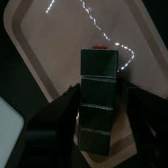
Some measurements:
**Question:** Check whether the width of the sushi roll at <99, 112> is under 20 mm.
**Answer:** no

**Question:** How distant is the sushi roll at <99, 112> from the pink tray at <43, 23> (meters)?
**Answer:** About 0.120 m, straight-line.

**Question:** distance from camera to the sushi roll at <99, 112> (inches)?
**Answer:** Its depth is about 4.7 in.

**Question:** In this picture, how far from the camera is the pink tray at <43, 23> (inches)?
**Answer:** The depth is 6.4 in.

